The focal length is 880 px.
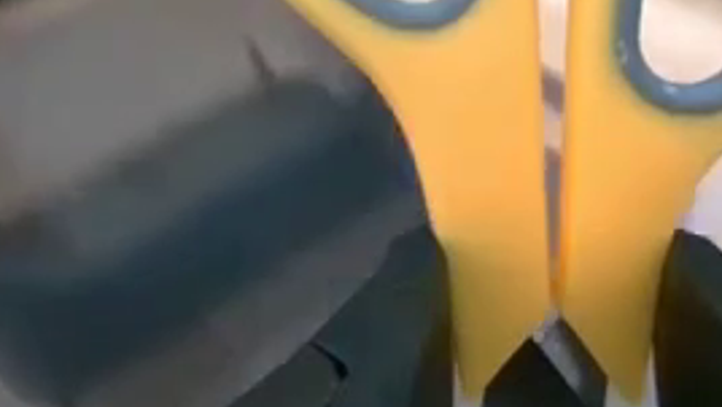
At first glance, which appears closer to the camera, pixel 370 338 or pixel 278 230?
pixel 370 338

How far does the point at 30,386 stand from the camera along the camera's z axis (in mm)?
334

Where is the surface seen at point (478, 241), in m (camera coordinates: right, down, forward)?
(0.013, 0.004, 0.091)

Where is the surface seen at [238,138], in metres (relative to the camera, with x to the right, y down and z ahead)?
(-0.057, -0.032, 0.424)

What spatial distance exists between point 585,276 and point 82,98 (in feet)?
1.42

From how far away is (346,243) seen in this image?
352mm

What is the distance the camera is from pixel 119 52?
1.678 ft

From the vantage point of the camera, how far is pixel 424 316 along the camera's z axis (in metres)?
0.08

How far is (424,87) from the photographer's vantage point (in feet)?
0.28

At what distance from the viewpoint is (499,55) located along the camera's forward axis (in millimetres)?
83

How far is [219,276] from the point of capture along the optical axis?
1.075ft

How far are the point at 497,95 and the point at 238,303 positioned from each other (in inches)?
10.39

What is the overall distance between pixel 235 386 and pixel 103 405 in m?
0.05

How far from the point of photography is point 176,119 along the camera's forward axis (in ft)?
1.47

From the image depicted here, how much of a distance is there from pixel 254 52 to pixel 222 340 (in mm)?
198

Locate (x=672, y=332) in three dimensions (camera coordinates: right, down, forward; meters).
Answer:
(0.032, 0.013, 0.087)

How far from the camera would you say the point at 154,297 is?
0.32 m

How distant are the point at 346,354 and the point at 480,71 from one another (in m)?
0.03

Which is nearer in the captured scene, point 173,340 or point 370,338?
point 370,338

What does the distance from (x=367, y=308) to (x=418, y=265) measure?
0.01 metres
